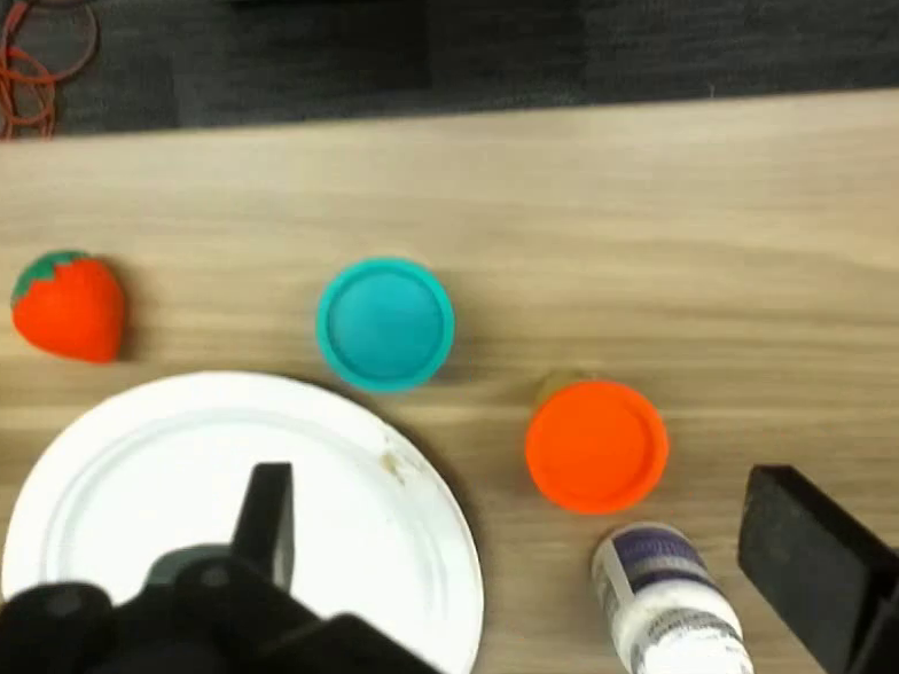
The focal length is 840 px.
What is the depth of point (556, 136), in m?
0.335
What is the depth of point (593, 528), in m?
0.376
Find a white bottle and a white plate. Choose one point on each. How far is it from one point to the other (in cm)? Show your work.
White bottle: pixel (666, 609), depth ≈ 30.7 cm
White plate: pixel (137, 479), depth ≈ 37.5 cm
Offset across the image ≈ 21.5 cm
Depth offset = 37.5 - 30.7 = 6.8 cm
Total distance = √(offset across the image² + depth offset²) = √(21.5² + 6.8²) = 22.5 cm
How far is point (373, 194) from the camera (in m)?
0.348
